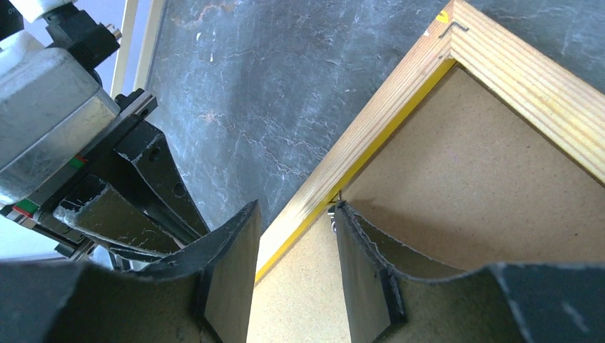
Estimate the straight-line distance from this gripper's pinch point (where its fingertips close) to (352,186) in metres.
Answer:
0.031

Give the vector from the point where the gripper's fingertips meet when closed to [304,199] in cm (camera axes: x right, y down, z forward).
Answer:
(0.3, -0.1, 2.8)

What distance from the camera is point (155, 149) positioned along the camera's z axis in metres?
0.149

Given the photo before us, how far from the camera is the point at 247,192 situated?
0.243 m

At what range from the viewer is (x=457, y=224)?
115mm

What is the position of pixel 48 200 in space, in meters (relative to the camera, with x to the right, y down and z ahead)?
(-0.102, 0.011, 0.123)

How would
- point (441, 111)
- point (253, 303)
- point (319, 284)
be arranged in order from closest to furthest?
point (441, 111) < point (319, 284) < point (253, 303)

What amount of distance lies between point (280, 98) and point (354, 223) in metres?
0.128

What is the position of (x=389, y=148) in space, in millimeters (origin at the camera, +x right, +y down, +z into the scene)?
(40, -11, 141)

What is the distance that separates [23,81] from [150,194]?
0.296 ft

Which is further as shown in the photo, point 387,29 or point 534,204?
point 387,29

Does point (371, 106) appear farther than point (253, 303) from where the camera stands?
No

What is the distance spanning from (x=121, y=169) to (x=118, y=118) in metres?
0.025

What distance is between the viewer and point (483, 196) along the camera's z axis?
10.9cm

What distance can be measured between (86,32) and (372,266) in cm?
11.0

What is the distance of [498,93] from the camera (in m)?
0.103

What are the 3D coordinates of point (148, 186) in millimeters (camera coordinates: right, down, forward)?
(-79, 7, 159)

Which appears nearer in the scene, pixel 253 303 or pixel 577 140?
pixel 577 140

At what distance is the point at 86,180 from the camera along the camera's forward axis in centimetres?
13.2

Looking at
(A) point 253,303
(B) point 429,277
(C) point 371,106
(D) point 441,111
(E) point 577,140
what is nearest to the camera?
(B) point 429,277

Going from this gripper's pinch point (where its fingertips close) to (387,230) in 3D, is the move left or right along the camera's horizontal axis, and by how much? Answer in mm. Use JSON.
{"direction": "right", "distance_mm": 41}

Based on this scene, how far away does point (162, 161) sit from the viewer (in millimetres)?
155

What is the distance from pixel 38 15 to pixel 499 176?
0.156 m

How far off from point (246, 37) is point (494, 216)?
0.220 meters

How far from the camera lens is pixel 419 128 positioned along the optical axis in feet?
0.424

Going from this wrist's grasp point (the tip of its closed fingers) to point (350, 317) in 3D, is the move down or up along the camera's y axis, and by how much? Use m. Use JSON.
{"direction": "down", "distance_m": 0.031}

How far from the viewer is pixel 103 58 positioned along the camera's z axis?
0.331ft
